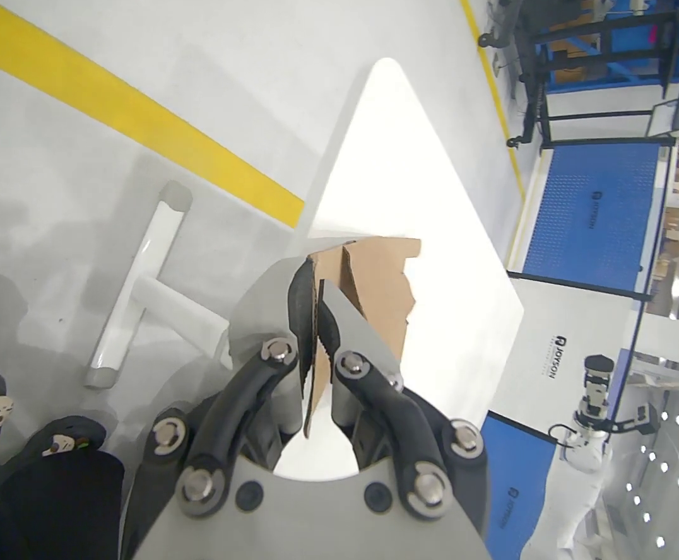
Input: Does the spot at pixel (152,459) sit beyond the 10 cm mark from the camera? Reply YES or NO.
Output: NO
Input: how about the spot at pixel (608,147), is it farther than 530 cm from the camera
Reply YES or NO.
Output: NO
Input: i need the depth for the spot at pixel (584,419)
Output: 71.5 cm
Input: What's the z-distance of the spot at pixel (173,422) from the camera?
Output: 7.0 cm
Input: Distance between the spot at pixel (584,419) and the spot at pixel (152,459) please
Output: 94.6 cm
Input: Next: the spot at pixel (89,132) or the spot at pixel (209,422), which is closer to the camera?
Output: the spot at pixel (209,422)
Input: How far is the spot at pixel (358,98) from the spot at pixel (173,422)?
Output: 22.8 cm
